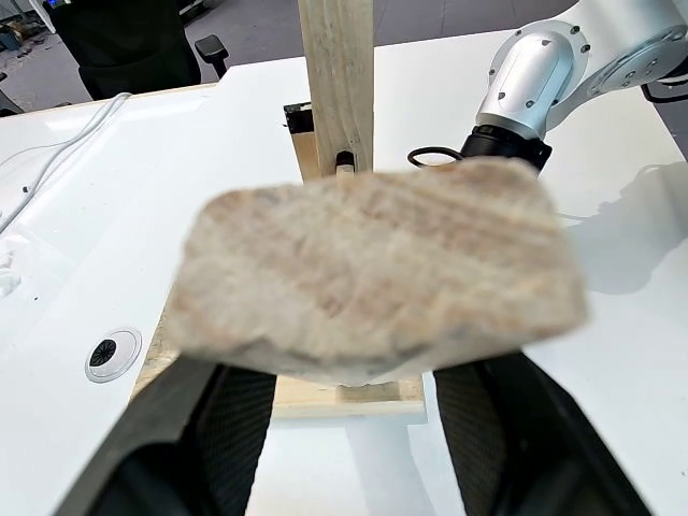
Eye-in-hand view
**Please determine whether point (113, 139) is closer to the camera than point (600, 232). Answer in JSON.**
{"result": false}

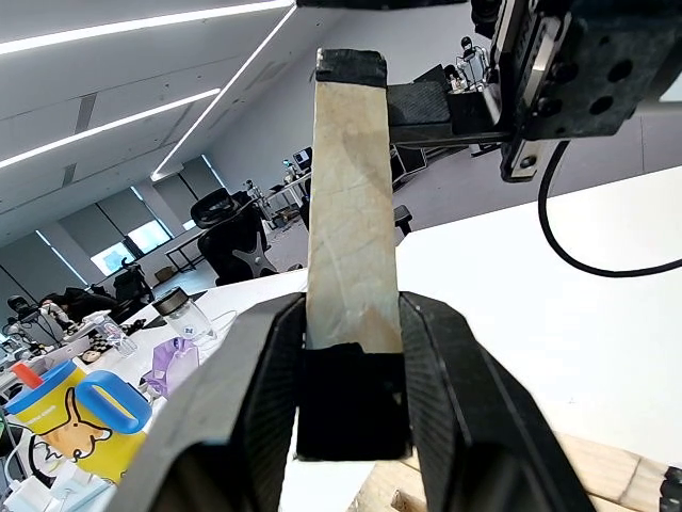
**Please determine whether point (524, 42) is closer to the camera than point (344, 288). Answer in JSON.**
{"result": false}

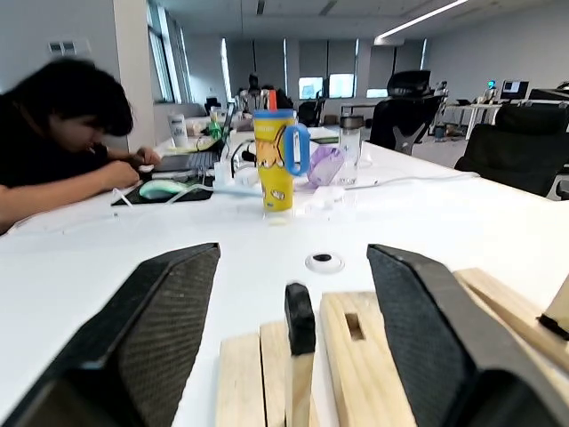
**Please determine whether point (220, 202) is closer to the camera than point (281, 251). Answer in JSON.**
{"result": false}

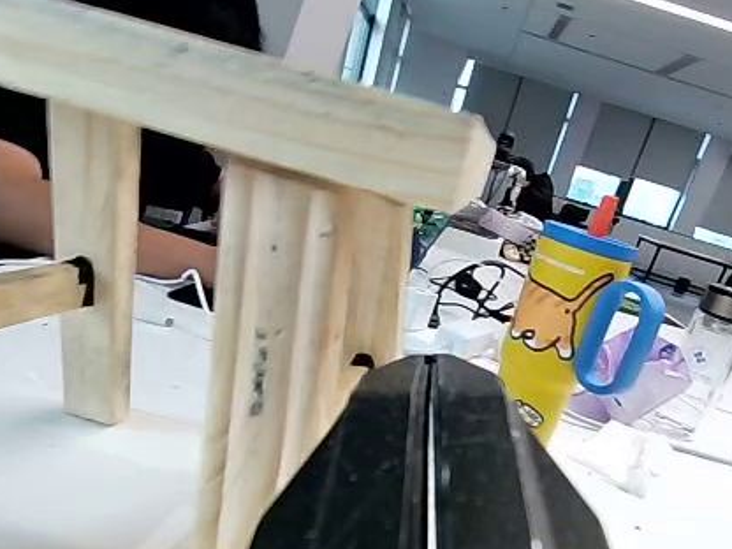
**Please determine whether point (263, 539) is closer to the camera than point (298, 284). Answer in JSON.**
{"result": true}

